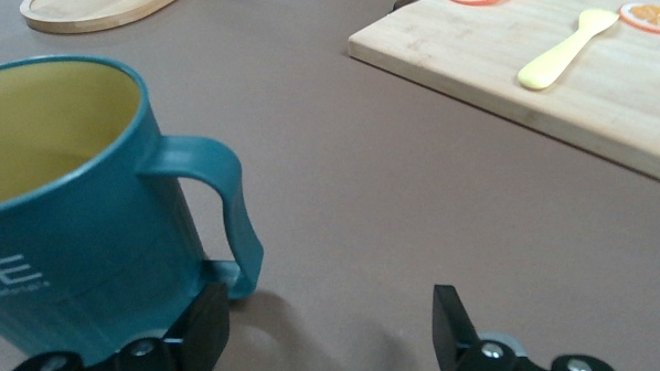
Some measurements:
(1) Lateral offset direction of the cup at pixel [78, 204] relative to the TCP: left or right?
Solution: left
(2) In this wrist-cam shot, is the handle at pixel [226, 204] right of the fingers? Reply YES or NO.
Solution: NO
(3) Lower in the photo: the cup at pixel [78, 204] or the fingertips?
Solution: the fingertips
